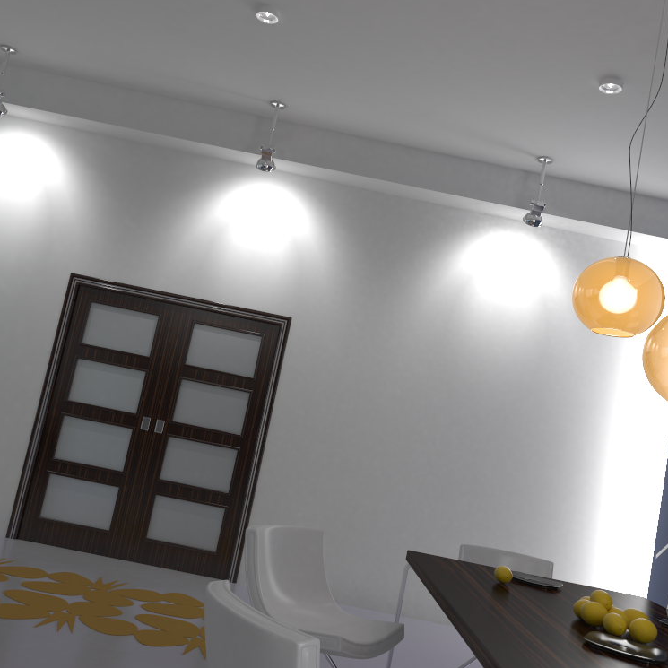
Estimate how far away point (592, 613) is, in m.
2.621
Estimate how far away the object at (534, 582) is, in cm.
343.2
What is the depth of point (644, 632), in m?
2.493
